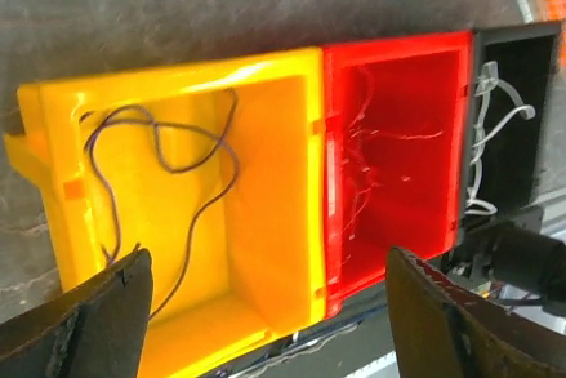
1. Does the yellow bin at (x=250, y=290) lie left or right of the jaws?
Left
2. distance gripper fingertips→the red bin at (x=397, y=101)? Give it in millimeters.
215 mm
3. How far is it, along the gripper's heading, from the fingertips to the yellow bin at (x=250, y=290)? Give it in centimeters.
7.3 cm
